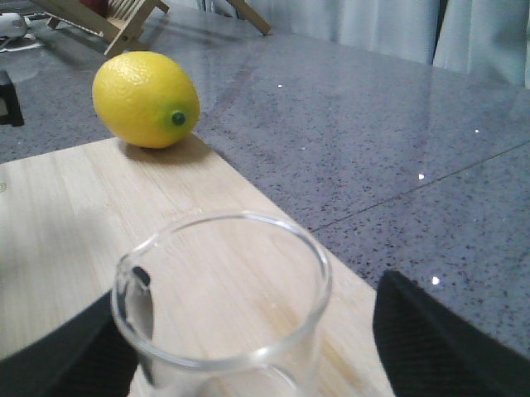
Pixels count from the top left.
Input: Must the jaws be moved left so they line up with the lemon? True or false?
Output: True
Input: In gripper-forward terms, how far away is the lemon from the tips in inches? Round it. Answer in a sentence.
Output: The lemon is 6 inches ahead.
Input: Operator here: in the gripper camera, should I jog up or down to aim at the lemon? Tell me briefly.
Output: Up.
